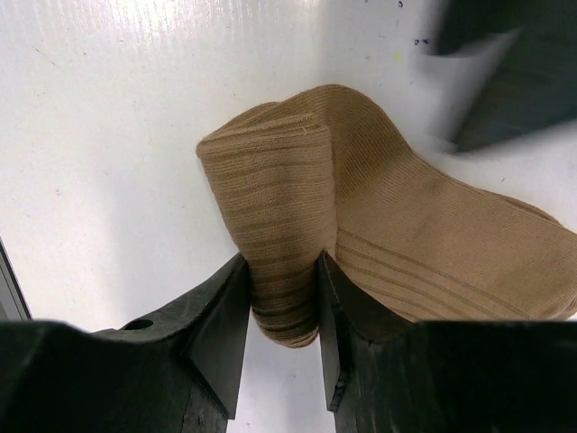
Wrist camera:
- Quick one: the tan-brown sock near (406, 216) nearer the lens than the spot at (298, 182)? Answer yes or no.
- No
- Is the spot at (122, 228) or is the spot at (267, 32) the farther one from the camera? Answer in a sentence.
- Out of the spot at (122, 228) and the spot at (267, 32), the one further from the camera is the spot at (122, 228).
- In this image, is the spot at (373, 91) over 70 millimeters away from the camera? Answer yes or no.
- Yes
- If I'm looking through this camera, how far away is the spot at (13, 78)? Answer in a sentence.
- The camera sees the spot at (13, 78) at a depth of 128 millimeters.
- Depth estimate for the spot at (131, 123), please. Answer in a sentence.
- The spot at (131, 123) appears at a camera distance of 137 millimeters.
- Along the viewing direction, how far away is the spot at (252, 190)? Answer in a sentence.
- Seen from the camera, the spot at (252, 190) lies at a depth of 121 millimeters.
